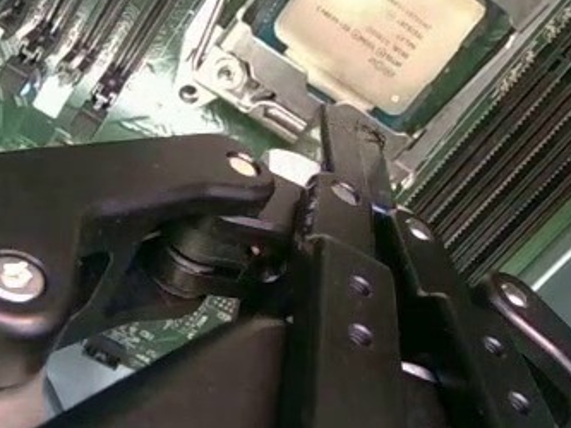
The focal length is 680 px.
Q: Distance from the cpu located at (383,33) to the socket located at (251,36)? In cm, please. A rough figure will do. Just the number.
A: 3
Q: Camera-to-socket located at (251,36) range? In cm, please. A rough figure will do. Just the number.
A: 18
Q: Tell me how far into the scene the cpu located at (383,33) sits, measured from the camera. In cm, please. A rough figure will do. Just the number.
A: 17
Q: Depth of the spot at (74,348) from the viewer? In cm, please. A rough figure will do. Just the number.
A: 25
Q: Out of the spot at (285,226) and the spot at (422,411), which is closer in?
A: spot at (422,411)
Q: Tell me how far into the scene the spot at (28,293) sits, measured from the camera. In cm, please. A rough figure will do. Just the number.
A: 7
